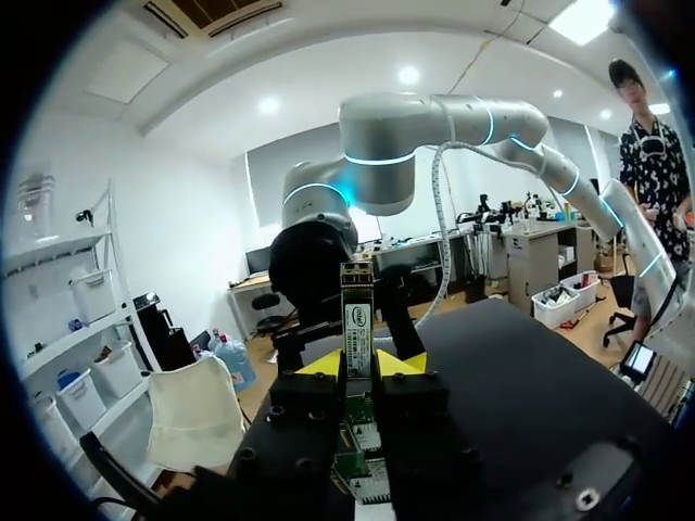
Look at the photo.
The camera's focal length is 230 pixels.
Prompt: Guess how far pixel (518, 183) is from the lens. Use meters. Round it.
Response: approximately 2.6m

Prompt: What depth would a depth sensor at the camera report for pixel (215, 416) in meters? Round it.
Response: approximately 0.8m

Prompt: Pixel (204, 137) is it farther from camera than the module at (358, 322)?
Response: yep

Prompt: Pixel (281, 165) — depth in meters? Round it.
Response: approximately 2.9m

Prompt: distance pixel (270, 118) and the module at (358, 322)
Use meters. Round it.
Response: approximately 2.9m

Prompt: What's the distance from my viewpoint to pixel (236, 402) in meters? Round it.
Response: approximately 0.8m

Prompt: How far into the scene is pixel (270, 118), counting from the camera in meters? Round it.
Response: approximately 2.2m

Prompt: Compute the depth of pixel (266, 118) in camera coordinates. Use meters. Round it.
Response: approximately 2.2m

